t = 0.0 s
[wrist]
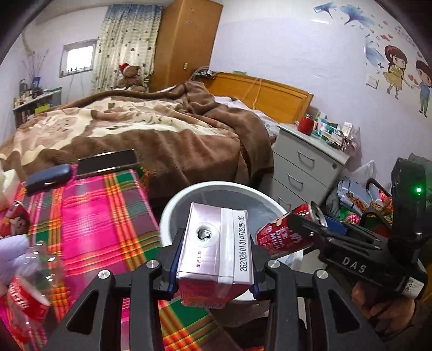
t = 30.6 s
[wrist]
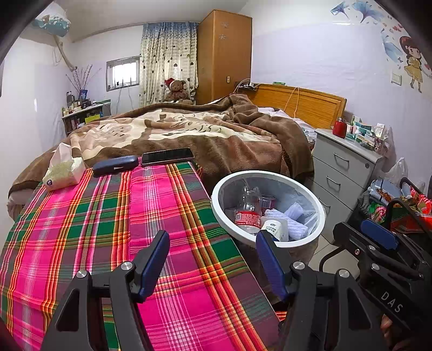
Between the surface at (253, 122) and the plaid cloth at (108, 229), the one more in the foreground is the plaid cloth at (108, 229).
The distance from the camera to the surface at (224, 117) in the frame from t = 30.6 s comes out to 1327 mm.
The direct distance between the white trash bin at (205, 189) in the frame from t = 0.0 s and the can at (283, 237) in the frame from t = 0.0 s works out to 190 mm.
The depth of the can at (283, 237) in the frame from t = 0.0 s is 180 mm.
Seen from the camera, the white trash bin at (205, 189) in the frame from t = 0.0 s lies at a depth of 332 mm.
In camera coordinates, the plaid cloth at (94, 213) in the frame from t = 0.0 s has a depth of 225 mm.
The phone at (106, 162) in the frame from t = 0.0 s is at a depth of 328 mm.
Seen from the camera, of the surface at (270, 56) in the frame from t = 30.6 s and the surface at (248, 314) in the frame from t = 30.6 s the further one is the surface at (270, 56) in the frame from t = 30.6 s.
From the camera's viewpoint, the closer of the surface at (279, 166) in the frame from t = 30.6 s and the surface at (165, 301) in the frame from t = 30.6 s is the surface at (165, 301) in the frame from t = 30.6 s.
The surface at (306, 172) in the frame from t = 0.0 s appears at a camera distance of 733 mm.
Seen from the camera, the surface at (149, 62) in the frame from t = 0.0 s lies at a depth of 1758 mm.
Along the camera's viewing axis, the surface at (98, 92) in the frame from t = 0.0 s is 1016 mm out.
